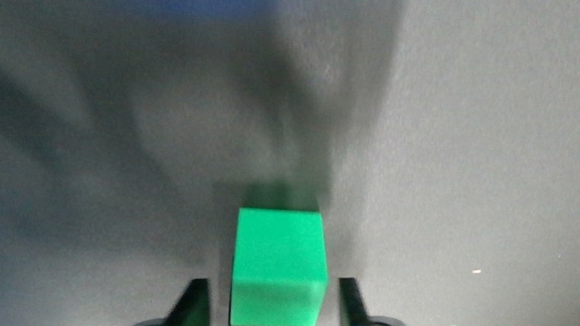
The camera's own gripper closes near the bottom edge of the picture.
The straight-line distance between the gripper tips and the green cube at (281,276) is 4.4 cm.
